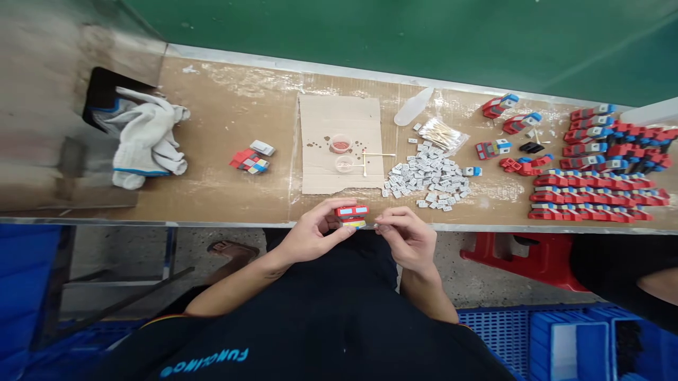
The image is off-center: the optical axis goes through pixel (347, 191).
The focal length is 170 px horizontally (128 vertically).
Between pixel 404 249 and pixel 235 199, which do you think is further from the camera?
pixel 235 199

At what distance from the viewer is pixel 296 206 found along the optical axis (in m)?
0.309

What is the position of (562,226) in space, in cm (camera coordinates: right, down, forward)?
(49.8, 10.8, 38.5)

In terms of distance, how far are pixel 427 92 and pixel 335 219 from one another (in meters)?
0.299

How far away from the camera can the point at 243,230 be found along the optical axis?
999mm

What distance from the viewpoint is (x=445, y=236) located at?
3.788 feet

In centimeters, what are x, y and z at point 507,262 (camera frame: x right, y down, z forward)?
(98.0, 58.0, 101.8)

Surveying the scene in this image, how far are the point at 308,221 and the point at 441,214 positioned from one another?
0.277 m

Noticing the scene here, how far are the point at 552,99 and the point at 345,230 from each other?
0.628 m

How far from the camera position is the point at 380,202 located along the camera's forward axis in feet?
1.073

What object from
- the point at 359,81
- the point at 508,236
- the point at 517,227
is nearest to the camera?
the point at 359,81

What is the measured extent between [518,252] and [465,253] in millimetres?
518

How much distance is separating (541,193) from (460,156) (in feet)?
0.689

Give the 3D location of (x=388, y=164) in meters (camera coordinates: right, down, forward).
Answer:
(0.081, -0.073, 0.331)

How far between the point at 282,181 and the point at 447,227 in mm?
357

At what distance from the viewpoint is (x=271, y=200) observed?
0.305 meters

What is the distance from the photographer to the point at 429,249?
0.213 metres

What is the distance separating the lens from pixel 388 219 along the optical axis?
0.205m

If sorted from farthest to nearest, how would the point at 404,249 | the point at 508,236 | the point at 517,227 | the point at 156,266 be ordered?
the point at 508,236 > the point at 156,266 > the point at 517,227 > the point at 404,249

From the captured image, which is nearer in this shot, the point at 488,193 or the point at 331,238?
the point at 331,238

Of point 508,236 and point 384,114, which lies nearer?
point 384,114

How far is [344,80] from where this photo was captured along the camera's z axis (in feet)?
1.085

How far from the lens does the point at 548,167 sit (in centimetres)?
38.9
